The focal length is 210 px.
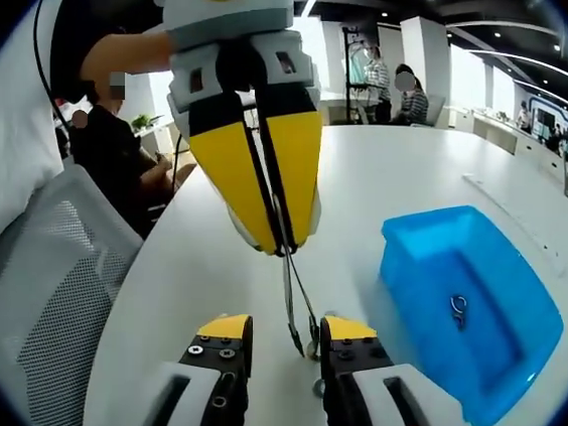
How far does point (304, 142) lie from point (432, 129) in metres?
0.877

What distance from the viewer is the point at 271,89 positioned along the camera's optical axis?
3.12 inches

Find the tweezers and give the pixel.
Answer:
(289, 298)

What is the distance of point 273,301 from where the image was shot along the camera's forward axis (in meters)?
0.163

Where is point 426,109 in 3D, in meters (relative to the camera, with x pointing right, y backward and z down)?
(1.345, -1.516, -1.010)

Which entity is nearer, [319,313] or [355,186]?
[319,313]

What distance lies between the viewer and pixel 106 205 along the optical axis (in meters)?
0.214

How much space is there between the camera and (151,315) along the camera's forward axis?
153 mm

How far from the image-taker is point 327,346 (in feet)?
0.244

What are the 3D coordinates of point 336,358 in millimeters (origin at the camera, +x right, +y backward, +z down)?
(20, -65, 55)

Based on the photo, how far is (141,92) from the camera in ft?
9.714

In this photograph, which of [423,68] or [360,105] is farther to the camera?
[423,68]

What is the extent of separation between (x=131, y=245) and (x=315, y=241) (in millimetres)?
245

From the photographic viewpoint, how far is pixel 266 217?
0.062m

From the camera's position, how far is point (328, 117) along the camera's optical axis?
2.683 metres

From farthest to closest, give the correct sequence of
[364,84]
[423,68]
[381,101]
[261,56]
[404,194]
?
1. [423,68]
2. [381,101]
3. [364,84]
4. [404,194]
5. [261,56]

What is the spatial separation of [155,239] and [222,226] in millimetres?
100

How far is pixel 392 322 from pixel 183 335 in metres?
0.165
